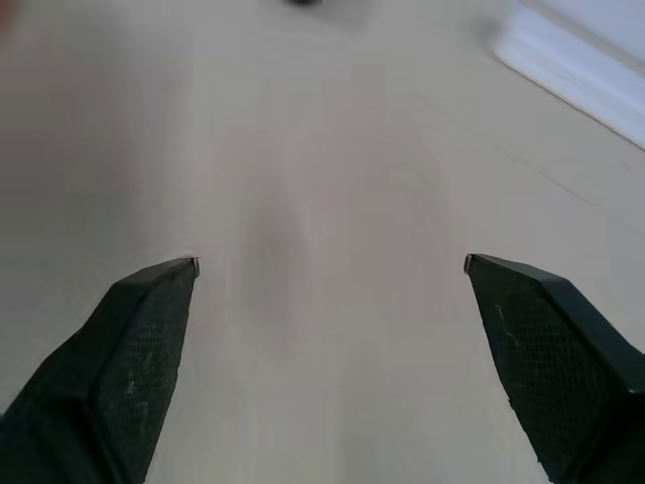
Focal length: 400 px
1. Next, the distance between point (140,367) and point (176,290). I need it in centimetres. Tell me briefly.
Looks like 2.1 cm.
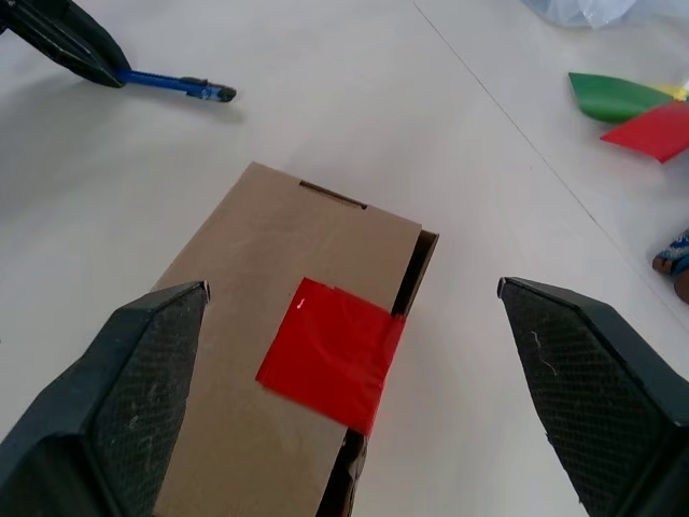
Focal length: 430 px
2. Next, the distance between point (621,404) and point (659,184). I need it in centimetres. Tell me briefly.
Looks like 35.3 cm.
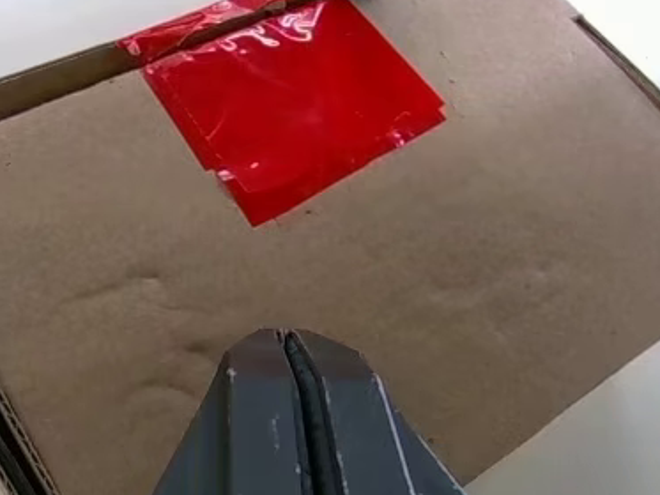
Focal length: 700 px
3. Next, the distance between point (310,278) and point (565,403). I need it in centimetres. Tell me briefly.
Looks like 4.5 cm.
